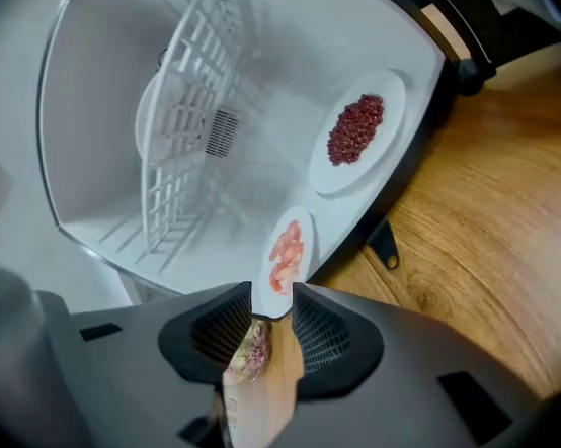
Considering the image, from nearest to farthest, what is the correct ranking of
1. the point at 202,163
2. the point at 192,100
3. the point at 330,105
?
the point at 192,100, the point at 330,105, the point at 202,163

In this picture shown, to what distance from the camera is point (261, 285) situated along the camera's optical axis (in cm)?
26.0

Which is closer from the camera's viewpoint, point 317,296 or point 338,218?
point 317,296

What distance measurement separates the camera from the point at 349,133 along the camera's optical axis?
138mm

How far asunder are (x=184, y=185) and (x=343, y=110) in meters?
0.285

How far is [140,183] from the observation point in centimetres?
27.8

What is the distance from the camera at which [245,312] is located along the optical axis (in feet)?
0.345

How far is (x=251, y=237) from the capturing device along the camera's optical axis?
0.348m

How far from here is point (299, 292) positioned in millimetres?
102

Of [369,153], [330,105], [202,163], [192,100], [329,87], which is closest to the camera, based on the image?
[369,153]

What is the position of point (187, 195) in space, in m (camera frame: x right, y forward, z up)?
(-0.204, 0.299, 0.061)

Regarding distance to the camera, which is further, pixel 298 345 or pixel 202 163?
pixel 202 163

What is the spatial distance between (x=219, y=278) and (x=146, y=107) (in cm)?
25.0

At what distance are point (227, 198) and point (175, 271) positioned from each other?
0.191 metres

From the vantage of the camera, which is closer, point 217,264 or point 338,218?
point 338,218

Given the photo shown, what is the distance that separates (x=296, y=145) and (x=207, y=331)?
1.004ft

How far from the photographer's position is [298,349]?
0.702ft

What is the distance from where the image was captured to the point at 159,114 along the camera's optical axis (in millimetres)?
105

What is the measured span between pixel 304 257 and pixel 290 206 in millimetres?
142

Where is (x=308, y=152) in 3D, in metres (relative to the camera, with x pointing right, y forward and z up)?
(0.057, 0.285, 0.143)

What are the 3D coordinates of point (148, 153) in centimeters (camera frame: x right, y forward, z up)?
(-13.8, 11.7, 7.2)

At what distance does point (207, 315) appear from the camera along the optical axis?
0.215 feet

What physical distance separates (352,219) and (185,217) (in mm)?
312
